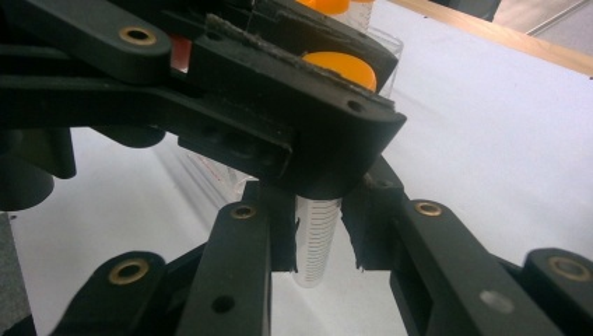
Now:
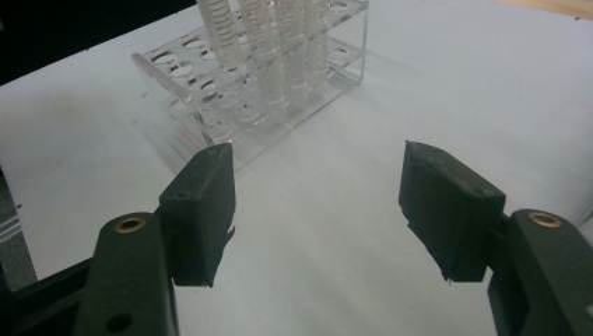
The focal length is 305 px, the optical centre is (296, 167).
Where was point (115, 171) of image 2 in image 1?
[121, 188]
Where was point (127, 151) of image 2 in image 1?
[136, 167]
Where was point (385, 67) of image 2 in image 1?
[405, 106]
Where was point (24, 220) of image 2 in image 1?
[18, 234]
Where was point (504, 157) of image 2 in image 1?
[523, 217]
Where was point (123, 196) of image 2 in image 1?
[129, 218]
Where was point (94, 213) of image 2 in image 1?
[96, 234]
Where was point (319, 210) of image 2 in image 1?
[337, 256]
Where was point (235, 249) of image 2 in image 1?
hidden
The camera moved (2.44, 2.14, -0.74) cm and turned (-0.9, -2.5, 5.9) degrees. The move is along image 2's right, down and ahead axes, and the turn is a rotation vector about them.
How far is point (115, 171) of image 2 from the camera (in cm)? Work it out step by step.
In image 1: (121, 188)
Lens distortion: small
Corrected for the turn = (121, 188) rotated by (0.9, 2.5, -5.9) degrees = (141, 200)
Disparity in y = 200 - 171 = 29 px
Pixels from centre = 200 - 167 = 33 px
Depth = (focal length * move down - pixels from centre * move ahead) / disparity = (305 * 2.14 - 33 * (-0.74)) / 29 = (652.7 - (-24.42)) / 29 = 677.12 / 29 = 23.3 cm
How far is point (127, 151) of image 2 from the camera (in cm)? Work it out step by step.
In image 1: (136, 167)
Lens distortion: small
Corrected for the turn = (136, 167) rotated by (0.9, 2.5, -5.9) degrees = (153, 178)
Disparity in y = 178 - 151 = 27 px
Pixels from centre = 178 - 167 = 11 px
Depth = (focal length * move down - pixels from centre * move ahead) / disparity = (305 * 2.14 - 11 * (-0.74)) / 27 = (652.7 - (-8.14)) / 27 = 660.84 / 27 = 24.5 cm
